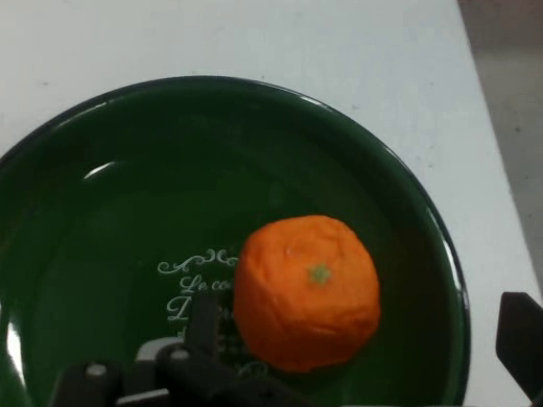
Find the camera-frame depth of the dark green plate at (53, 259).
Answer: Somewhere near 28.7 centimeters.
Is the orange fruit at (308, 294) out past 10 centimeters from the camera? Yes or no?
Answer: yes
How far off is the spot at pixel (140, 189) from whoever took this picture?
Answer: I'd estimate 30.5 centimeters.
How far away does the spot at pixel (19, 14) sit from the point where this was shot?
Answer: It's about 35.4 centimeters away.
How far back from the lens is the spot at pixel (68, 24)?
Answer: About 35.2 centimeters from the camera.
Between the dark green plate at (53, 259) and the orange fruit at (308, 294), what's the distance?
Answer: It's about 12.3 centimeters.
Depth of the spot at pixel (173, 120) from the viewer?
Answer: It's about 30.7 centimeters away.
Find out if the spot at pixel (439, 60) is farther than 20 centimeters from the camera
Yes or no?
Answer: yes
